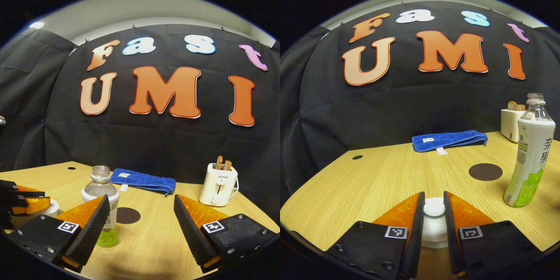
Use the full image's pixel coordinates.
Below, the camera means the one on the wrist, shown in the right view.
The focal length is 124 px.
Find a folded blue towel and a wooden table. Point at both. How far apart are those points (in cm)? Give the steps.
Folded blue towel: pixel (450, 140), depth ≈ 57.3 cm
Wooden table: pixel (370, 182), depth ≈ 31.2 cm
Difference across the image ≈ 30.2 cm
Depth difference = 57.3 − 31.2 = 26.1 cm
Total distance = √(difference across the image² + depth difference²) = √(30.2² + 26.1²) = 39.9 cm
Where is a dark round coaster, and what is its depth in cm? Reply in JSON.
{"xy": [485, 171], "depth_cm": 32.1}
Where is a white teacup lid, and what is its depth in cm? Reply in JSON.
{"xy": [434, 229], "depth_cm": 8.4}
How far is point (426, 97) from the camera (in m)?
0.548
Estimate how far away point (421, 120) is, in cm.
59.6
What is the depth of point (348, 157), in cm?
51.6
